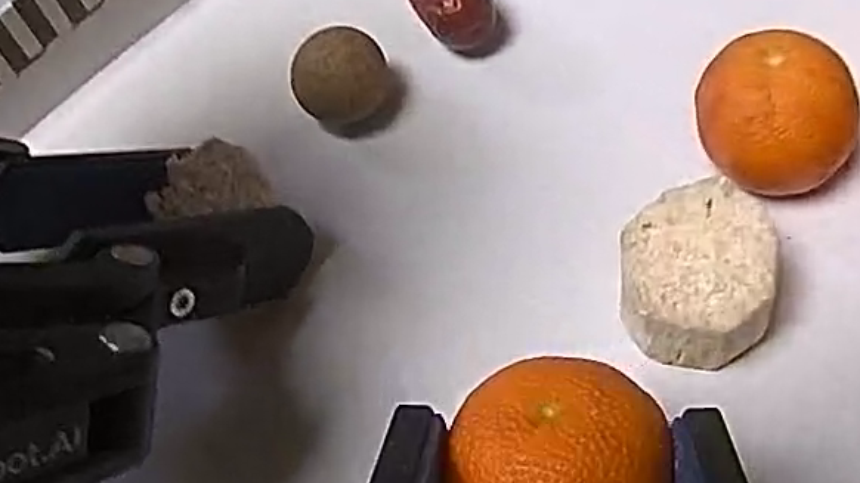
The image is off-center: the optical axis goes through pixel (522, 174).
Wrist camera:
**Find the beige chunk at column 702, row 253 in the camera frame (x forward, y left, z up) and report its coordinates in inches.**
(6.0, -1.0, -0.3)

